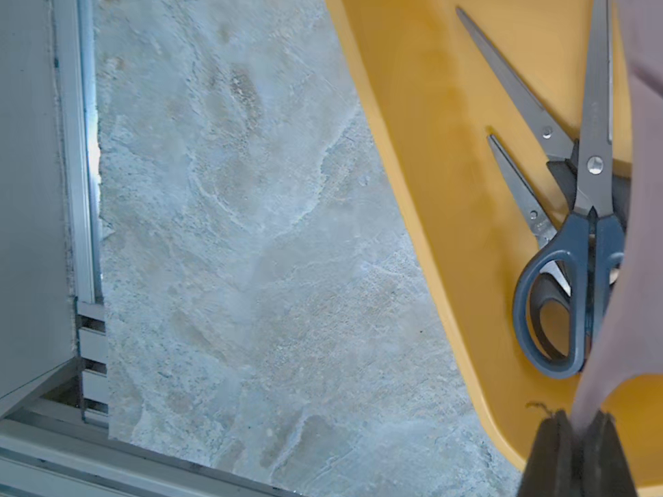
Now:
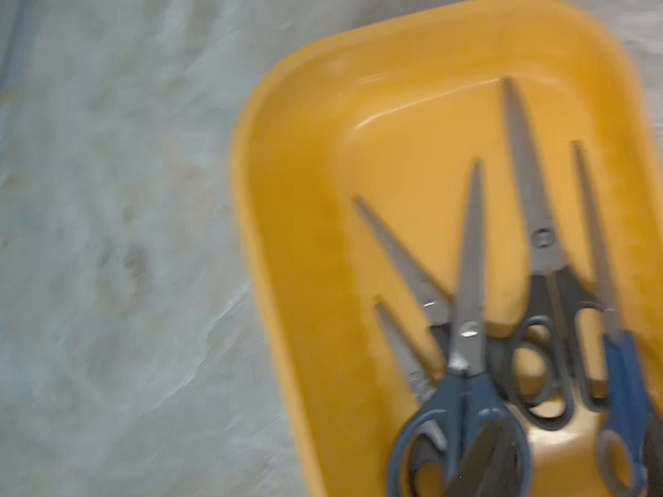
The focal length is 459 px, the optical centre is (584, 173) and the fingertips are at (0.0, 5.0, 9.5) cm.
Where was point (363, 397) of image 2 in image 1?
[483, 232]
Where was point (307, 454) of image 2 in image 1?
[435, 282]
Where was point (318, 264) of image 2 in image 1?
[423, 87]
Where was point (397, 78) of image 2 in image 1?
out of view
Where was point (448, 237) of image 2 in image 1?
[567, 58]
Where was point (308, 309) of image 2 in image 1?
[420, 134]
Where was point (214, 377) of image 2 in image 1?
[335, 205]
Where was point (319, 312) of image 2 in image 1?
[430, 141]
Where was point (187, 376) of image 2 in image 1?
[310, 203]
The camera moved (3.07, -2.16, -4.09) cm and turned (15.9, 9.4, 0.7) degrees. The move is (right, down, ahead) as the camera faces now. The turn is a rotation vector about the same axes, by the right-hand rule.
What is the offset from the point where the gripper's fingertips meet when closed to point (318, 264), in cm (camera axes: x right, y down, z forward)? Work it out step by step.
In image 1: (423, 87)
Lens distortion: small, but non-square pixels can throw off triangulation
Depth by eye: about 21.3 cm
Right of the camera: about -12.3 cm
Down from the camera: about 3.9 cm
From the fingertips = (right, down, depth) - fingertips = (-12.3, 3.9, 21.3) - (0.0, 5.0, 9.5) = (-12.3, -1.1, 11.8) cm
Between the fingers? no
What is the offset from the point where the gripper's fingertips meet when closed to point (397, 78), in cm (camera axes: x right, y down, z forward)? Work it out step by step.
In image 1: out of view, so can't triangulate
Depth by eye: about 23.2 cm
Right of the camera: about -9.4 cm
Down from the camera: about -4.5 cm
From the fingertips = (right, down, depth) - fingertips = (-9.4, -4.5, 23.2) - (0.0, 5.0, 9.5) = (-9.4, -9.5, 13.7) cm
Between the fingers? no
